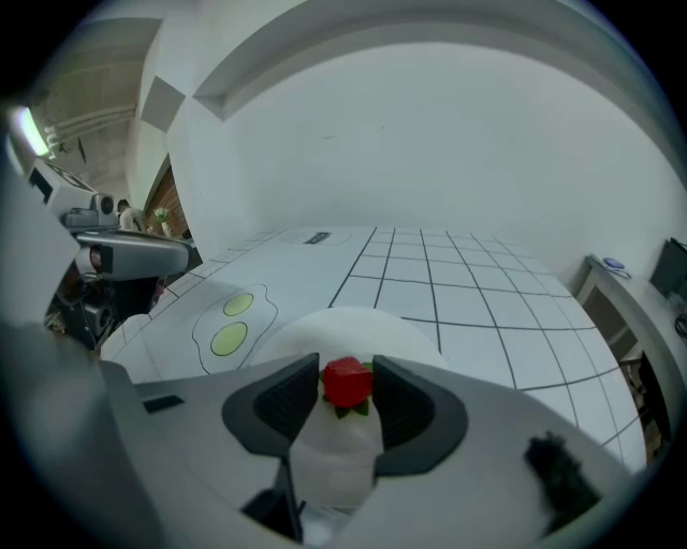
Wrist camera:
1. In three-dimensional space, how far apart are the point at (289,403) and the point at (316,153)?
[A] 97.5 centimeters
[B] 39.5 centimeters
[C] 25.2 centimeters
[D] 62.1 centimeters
[D] 62.1 centimeters
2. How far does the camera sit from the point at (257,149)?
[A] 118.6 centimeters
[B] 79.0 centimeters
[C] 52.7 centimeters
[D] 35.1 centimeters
[C] 52.7 centimeters
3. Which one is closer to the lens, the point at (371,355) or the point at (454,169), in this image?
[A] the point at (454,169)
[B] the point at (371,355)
[B] the point at (371,355)
